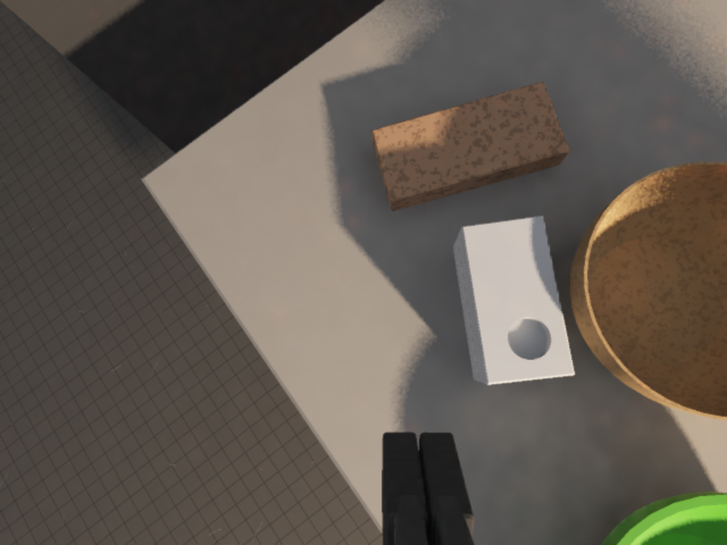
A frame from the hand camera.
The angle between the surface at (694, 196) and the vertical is 20°.
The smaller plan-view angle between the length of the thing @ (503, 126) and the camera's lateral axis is 14°.
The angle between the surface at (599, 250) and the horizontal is 48°.
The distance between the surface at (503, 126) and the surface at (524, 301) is 0.08 metres.
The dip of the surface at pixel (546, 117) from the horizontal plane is 0°.
